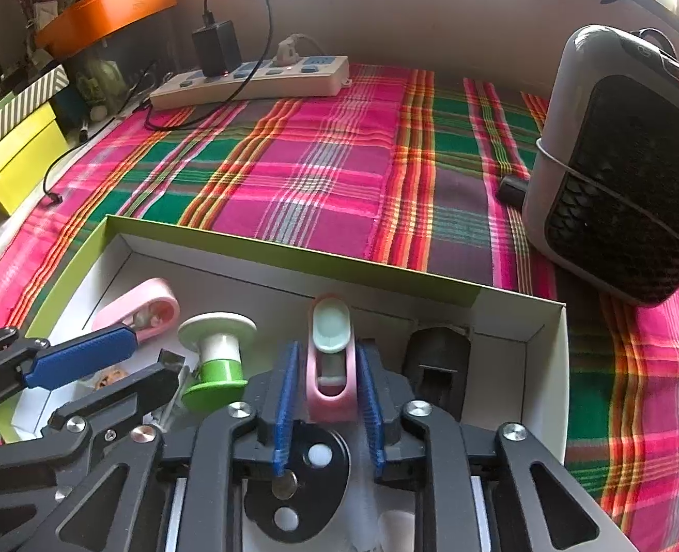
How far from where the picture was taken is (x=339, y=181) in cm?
20.2

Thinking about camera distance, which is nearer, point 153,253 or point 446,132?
point 153,253

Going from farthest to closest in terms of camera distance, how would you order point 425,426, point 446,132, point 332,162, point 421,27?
point 421,27 > point 446,132 > point 332,162 > point 425,426

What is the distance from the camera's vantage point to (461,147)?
0.734ft

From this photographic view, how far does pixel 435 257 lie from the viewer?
163mm

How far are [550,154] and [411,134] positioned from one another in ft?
0.461

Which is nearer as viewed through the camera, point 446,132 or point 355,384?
point 355,384

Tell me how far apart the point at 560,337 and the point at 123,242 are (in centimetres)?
23.6

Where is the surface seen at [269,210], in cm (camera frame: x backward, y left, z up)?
(-18.9, 4.3, 4.0)

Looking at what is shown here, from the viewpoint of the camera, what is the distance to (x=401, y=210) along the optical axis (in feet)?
0.609

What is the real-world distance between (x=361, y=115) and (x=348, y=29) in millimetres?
207

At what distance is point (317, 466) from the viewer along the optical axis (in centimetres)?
9.0

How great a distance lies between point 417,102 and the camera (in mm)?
274

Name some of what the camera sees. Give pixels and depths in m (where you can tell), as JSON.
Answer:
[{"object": "black block", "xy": [438, 367], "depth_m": 0.106}, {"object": "yellow box", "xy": [17, 160]}, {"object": "power strip", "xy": [249, 80], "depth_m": 0.287}, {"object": "orange box", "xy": [115, 10]}]

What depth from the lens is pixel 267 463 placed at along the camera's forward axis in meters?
0.066

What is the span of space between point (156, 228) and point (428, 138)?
20.8 centimetres

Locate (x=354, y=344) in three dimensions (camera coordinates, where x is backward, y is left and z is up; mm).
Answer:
(-116, -6, -25)

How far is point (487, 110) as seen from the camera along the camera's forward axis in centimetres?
26.7
